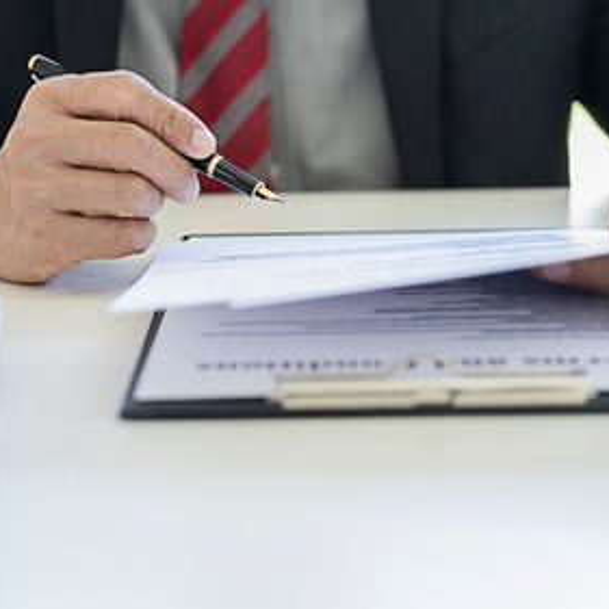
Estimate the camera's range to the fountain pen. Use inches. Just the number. 29.9
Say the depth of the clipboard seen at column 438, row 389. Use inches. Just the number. 24.3
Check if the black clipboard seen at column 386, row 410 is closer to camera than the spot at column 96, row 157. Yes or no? yes
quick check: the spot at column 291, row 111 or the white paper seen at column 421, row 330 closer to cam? white paper seen at column 421, row 330
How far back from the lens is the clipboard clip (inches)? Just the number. 24.3
